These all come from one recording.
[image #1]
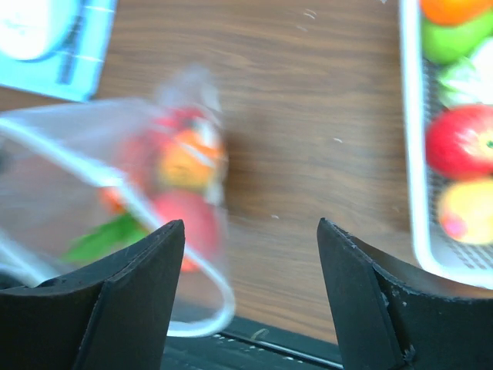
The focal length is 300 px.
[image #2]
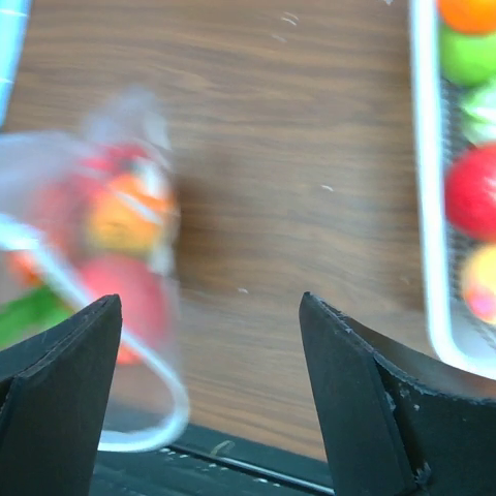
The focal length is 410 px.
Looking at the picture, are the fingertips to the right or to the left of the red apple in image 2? left
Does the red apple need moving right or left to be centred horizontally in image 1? left
